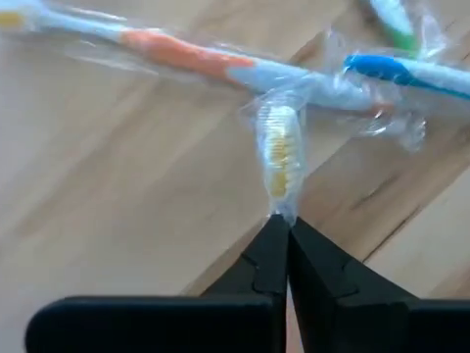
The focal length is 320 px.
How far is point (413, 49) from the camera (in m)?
0.14
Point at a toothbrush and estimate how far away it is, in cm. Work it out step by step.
Pixel: (464, 84)
Endpoints: (455, 96), (462, 70)
Size in the image = √((462 − 455)² + (96 − 70)²) = 27 px
Real size ≈ 1.1 cm
Depth = focal length × real size / size in the image = 320 × 1.1 / 27 = 13.0 cm
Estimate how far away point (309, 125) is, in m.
0.14
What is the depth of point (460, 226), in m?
0.14
